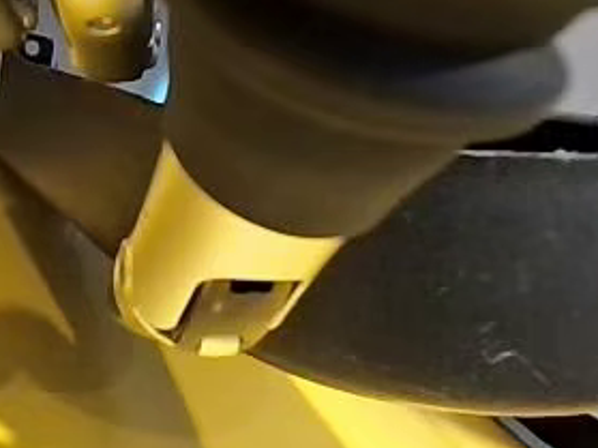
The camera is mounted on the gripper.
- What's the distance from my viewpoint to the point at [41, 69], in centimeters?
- about 18.1 cm
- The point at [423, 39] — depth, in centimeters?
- about 6.1 cm
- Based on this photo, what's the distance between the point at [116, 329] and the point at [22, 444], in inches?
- about 2.7 in
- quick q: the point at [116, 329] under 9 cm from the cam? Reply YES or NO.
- NO
